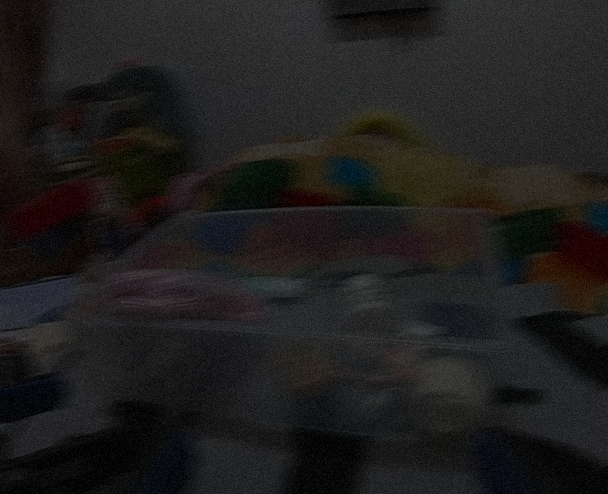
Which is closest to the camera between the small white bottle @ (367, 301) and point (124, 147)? The small white bottle @ (367, 301).
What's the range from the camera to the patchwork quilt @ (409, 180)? 85 cm.
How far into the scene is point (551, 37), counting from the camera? 127 cm.
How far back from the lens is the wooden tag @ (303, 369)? 20 cm.
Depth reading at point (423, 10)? 135 cm.
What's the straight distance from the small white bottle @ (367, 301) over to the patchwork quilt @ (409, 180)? 63 cm.
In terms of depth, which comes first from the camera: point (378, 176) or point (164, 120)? Point (378, 176).
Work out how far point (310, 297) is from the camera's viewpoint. 34 cm.
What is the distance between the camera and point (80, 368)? 30 cm.
